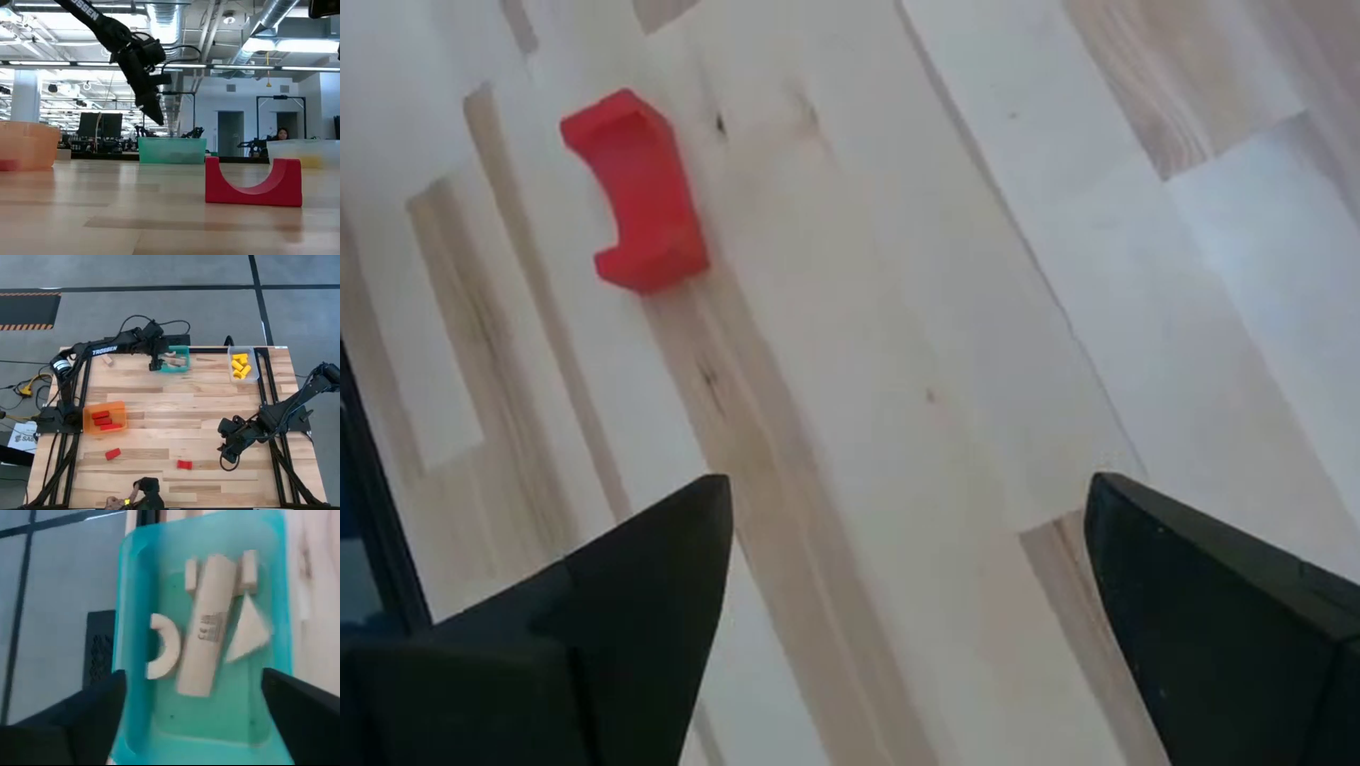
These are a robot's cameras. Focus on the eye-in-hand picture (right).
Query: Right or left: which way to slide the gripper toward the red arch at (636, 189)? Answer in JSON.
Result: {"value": "left"}
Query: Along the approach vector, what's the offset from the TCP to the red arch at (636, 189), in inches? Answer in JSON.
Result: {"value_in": 6.3}
